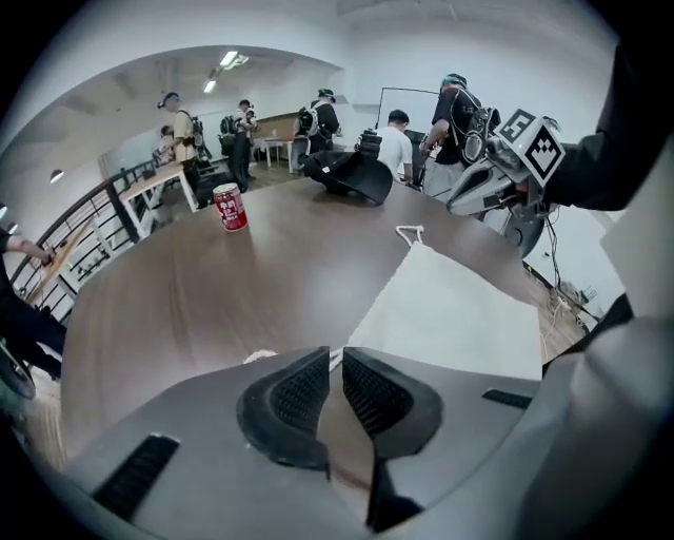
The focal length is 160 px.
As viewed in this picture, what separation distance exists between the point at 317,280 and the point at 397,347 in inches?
5.36

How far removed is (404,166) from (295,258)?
147.6 centimetres

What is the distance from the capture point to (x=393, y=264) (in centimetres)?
26.1

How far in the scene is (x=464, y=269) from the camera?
0.848 ft

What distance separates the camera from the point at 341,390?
0.436 ft

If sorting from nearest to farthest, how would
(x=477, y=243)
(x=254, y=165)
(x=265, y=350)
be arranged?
(x=265, y=350), (x=477, y=243), (x=254, y=165)

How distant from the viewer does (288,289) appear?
0.210 meters

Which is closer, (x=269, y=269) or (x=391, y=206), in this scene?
(x=269, y=269)

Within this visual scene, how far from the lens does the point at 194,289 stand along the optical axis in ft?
0.629

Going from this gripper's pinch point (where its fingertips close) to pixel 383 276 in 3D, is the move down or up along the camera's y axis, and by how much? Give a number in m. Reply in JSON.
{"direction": "up", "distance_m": 0.042}

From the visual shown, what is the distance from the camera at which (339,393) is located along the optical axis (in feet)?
0.427

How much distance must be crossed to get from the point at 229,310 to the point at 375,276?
21.1 centimetres

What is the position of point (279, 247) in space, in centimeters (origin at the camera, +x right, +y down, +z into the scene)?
(-10.3, -4.0, 26.9)

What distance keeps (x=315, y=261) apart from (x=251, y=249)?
12.0 cm

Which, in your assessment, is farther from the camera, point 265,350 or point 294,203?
point 294,203

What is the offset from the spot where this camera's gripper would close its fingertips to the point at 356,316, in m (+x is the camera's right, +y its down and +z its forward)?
(0.015, 0.005, 0.080)

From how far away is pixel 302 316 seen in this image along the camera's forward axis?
7.26 inches

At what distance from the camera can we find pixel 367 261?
0.859 ft

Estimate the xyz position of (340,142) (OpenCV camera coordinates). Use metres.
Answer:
(0.048, -2.114, 2.233)

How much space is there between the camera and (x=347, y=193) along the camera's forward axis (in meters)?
0.469

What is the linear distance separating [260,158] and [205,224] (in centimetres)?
586.8

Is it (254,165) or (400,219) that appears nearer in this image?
(400,219)

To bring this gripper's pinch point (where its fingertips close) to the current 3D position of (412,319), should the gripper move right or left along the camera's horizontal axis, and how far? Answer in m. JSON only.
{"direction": "right", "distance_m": 0.087}

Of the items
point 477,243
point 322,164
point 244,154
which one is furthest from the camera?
point 244,154

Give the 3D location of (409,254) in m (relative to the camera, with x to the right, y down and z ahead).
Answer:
(0.130, -0.027, 0.275)

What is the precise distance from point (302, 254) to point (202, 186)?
1.912 meters

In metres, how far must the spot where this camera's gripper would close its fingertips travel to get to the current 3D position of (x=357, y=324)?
0.075
